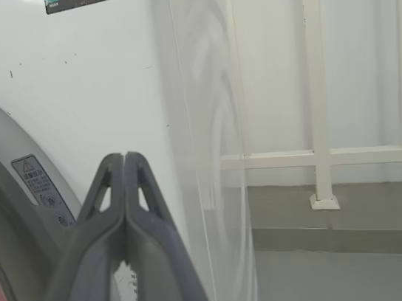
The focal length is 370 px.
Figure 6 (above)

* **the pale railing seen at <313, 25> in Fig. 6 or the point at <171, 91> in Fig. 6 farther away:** the pale railing seen at <313, 25> in Fig. 6
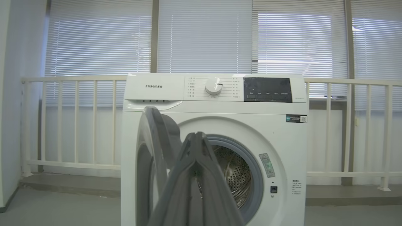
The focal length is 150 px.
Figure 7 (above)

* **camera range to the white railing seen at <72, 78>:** 1.181 m
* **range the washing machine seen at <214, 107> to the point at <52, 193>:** 1.449 m
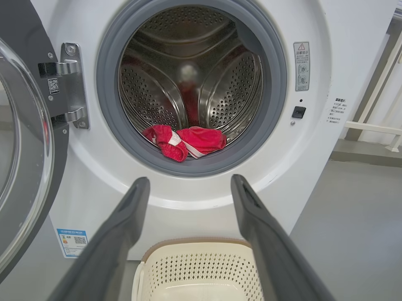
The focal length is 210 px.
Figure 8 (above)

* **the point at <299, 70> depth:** 0.346 m
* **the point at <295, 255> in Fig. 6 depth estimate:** 1.030 m
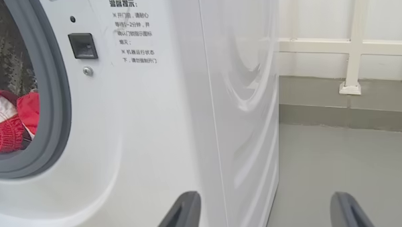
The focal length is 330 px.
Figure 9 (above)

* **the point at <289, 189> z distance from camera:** 0.758 m
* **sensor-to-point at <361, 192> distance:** 0.709 m
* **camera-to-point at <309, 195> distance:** 0.728 m
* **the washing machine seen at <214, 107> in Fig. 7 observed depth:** 0.479 m
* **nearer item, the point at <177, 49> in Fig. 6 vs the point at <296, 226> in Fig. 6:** the point at <177, 49> in Fig. 6
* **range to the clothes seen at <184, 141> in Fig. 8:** 0.472 m
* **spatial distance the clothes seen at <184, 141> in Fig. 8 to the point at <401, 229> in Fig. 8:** 0.974 m
